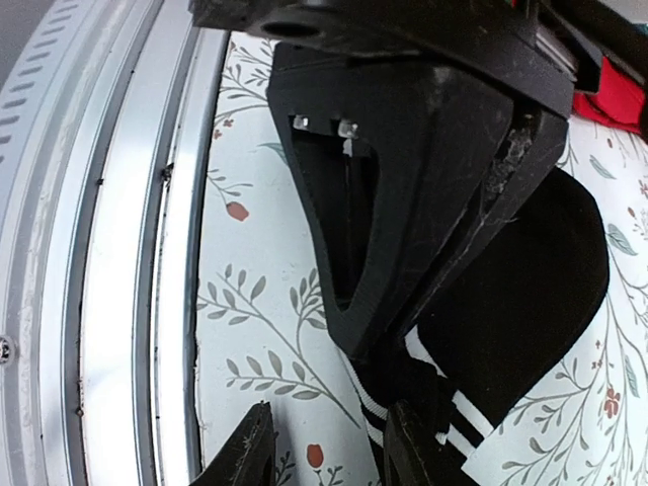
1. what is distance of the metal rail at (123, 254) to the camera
10.7 centimeters
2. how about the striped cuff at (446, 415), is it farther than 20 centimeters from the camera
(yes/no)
no
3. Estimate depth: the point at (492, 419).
10.6 centimeters
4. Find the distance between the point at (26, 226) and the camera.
10.1 centimeters
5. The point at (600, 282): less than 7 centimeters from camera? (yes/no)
no
